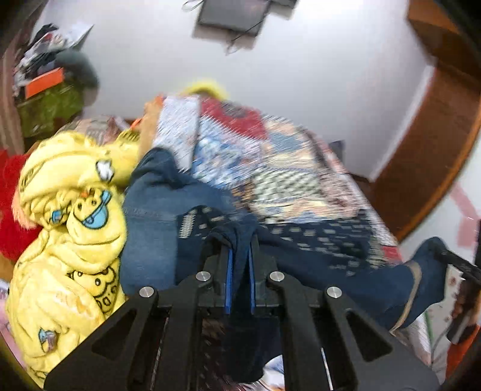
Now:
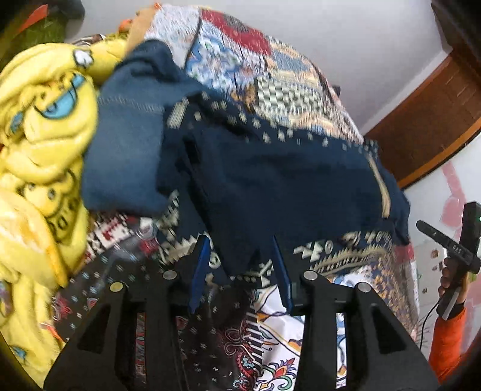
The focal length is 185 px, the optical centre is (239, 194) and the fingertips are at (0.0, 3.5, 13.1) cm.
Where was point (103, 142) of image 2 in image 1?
[133, 248]
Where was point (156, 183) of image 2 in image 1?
[174, 280]
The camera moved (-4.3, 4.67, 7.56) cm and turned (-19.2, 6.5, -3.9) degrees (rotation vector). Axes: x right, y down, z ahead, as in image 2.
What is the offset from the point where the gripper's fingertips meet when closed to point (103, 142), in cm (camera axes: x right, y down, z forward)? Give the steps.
In image 1: (133, 248)
Lens distortion: too large to triangulate
Depth by eye ≈ 15.1 cm
Right of the camera ≈ -14.6 cm
Down from the camera ≈ -5.6 cm
Offset = (right, down, depth) − fingertips = (-14.6, -5.6, 15.1) − (0.0, 3.5, 13.1) = (-14.6, -9.1, 2.0) cm
If I closed now, would that point be between the fingertips? no
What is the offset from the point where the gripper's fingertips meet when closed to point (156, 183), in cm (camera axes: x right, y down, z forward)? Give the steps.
In image 1: (174, 280)
Lens distortion: too large to triangulate
Depth by eye ≈ 17.4 cm
Right of the camera ≈ -8.5 cm
Down from the camera ≈ -1.2 cm
Offset = (right, down, depth) − fingertips = (-8.5, -1.2, 17.4) − (0.0, 3.5, 13.1) = (-8.5, -4.7, 4.3) cm
If I closed now, would that point be between the fingertips? no
